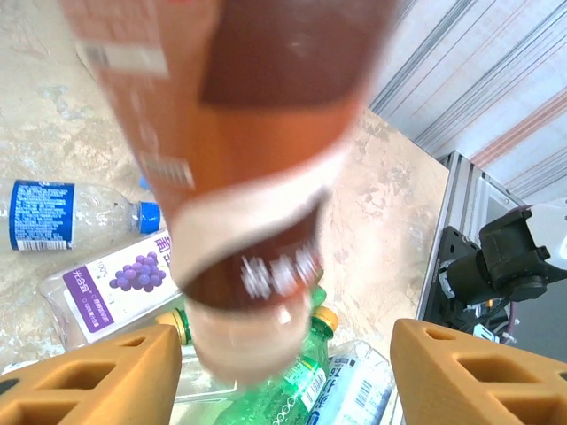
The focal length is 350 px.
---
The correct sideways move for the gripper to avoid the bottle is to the right.
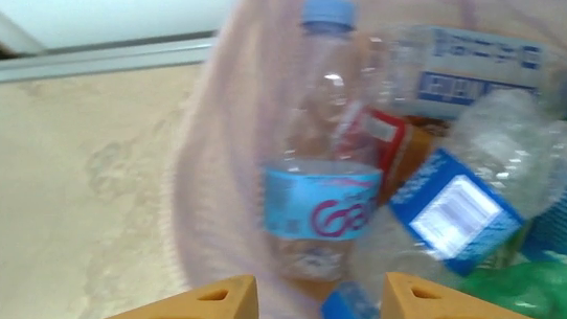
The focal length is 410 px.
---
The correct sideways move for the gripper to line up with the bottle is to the right.
